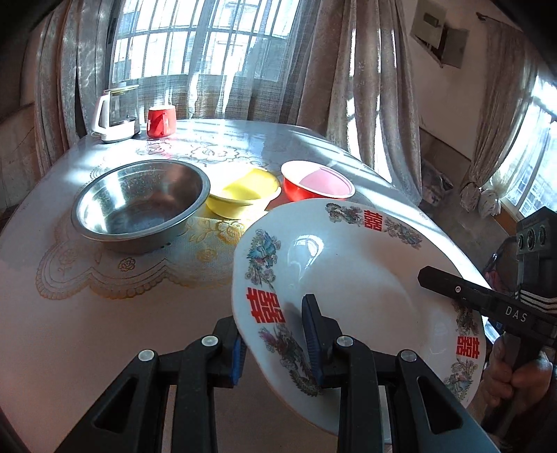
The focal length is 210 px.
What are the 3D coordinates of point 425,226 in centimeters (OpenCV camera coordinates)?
(34.4, -3.9, 40.8)

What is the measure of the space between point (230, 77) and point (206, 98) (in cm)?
16.1

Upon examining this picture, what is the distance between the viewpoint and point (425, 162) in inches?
63.14

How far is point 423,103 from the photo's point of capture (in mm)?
1298

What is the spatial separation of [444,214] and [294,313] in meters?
2.242

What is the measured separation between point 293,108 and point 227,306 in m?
1.120

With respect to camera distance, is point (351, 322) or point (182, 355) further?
point (351, 322)

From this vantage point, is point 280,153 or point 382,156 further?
point 382,156

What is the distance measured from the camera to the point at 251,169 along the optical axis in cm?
31.9

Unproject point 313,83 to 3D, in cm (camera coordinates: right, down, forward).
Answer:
(18.0, -78.6, 82.4)

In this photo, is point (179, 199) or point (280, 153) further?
point (280, 153)

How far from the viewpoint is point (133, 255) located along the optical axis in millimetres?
199

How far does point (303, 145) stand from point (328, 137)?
1.602 feet

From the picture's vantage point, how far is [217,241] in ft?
0.804

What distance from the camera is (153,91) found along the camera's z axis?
69.8 centimetres

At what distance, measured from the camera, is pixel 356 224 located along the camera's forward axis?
17.1 cm

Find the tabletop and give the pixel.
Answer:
(87,314)

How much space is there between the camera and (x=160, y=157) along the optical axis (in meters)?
0.390
